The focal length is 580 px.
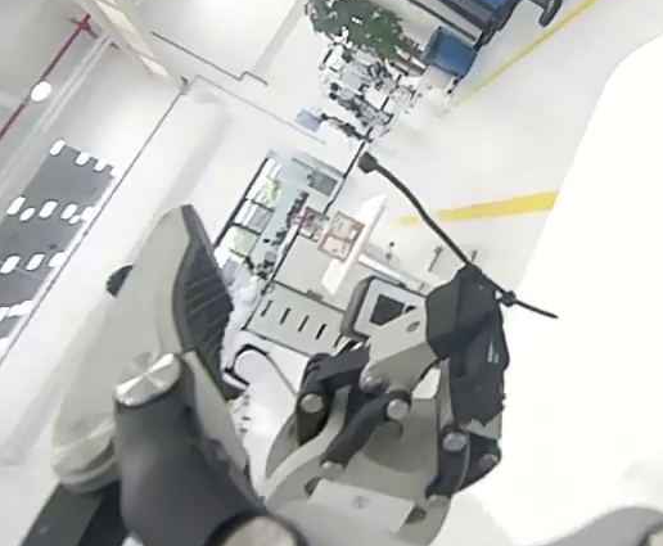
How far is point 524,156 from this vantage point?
3.160 metres

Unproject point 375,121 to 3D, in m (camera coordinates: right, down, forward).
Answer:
(0.546, -1.772, 6.524)

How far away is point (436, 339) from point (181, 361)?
0.672 feet

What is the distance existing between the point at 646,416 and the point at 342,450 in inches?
10.45

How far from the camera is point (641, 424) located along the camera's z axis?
422mm

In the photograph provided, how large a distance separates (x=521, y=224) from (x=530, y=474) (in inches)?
96.14

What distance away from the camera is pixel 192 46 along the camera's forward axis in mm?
7172

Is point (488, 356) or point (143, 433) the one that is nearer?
point (143, 433)

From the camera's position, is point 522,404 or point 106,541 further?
point 522,404

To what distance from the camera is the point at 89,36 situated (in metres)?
7.353

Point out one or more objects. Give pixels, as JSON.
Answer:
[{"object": "curved zip tie", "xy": [431, 226]}]

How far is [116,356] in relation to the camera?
4.48 inches

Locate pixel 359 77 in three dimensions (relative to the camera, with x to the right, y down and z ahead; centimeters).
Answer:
(34.1, -225.7, 642.7)

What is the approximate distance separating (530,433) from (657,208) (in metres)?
0.259

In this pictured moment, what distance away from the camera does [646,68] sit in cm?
62.9

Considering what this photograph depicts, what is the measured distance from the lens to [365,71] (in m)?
6.317

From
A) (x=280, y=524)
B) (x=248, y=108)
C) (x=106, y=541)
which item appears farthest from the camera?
(x=248, y=108)

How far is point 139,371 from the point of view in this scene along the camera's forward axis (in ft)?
0.355
